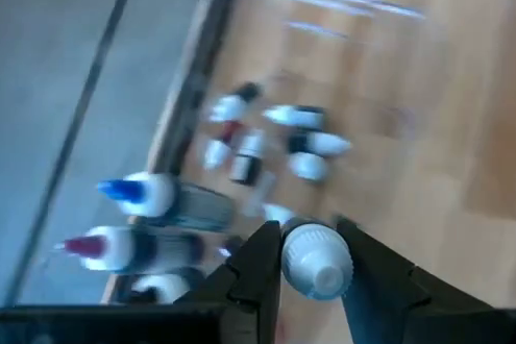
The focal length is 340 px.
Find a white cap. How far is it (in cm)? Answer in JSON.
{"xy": [317, 265], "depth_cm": 7.7}
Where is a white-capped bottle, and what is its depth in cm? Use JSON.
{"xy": [175, 203], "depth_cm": 21.6}
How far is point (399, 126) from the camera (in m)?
0.259
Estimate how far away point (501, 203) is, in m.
0.225
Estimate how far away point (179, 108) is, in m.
0.315
